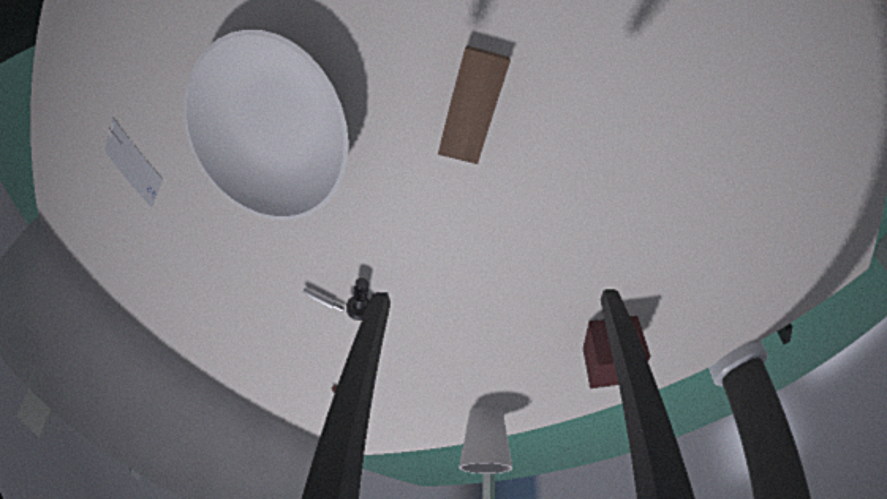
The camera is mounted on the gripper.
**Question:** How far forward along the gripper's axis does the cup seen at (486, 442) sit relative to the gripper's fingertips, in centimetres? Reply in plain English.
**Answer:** The gripper's remaining advance to be level with the cup seen at (486, 442) is 4.7 centimetres.

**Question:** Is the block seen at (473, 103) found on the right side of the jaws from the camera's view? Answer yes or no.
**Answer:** No.

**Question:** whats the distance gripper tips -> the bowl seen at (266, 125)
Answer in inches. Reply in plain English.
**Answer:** The separation between the fingertips and the bowl seen at (266, 125) measures 7.4 inches.

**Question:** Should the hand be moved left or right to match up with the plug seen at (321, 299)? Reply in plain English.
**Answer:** To center on the plug seen at (321, 299), the arm must translate left.

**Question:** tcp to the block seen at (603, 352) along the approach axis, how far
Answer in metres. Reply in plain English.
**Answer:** Looking down the gripper's axis, the fingertips are behind the block seen at (603, 352) by 0.071 metres.

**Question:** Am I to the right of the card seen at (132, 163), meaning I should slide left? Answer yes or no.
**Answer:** Yes.

